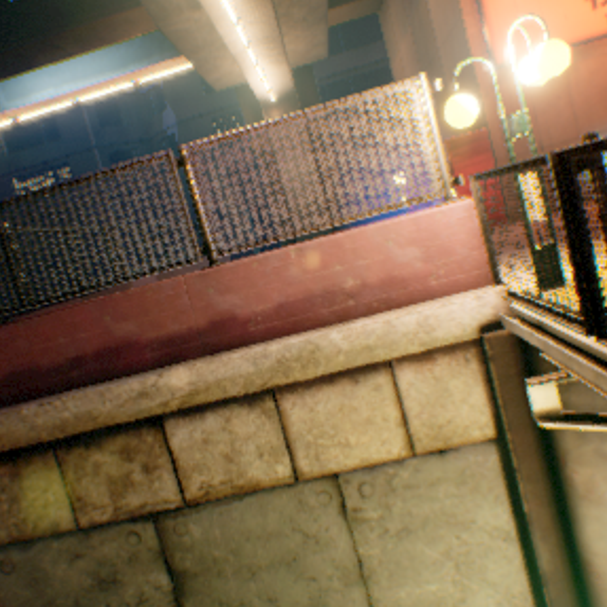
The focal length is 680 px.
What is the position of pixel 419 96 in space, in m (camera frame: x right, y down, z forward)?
(1.08, -1.99, 6.63)

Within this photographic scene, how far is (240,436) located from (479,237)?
3.09m

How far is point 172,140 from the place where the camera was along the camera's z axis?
133 feet

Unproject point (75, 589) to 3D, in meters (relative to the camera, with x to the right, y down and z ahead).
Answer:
(-2.52, 3.12, 7.19)

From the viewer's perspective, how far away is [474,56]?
14.2m

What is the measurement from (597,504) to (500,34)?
35.0 ft

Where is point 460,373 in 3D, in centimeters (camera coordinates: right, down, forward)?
(149, 68, 672)

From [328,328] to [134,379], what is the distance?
6.64 ft

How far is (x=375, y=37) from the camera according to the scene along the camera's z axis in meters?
38.4

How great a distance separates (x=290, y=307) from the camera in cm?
690

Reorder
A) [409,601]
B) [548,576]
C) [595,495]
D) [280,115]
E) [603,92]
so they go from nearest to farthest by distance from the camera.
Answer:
[595,495] < [548,576] < [409,601] < [603,92] < [280,115]

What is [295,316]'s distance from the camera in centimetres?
691

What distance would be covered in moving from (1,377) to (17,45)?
1399 cm

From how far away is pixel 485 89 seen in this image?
14.3 m

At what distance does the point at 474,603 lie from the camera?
23.2ft

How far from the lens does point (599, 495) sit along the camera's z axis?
6.05m

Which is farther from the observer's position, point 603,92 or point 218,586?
point 603,92

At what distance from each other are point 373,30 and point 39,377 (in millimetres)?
35767

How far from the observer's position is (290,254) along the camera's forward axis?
6.83 metres

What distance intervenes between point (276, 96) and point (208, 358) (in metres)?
21.6

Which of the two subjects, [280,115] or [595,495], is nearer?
[595,495]

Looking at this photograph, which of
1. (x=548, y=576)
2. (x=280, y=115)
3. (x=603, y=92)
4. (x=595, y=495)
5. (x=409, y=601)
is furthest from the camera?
(x=280, y=115)
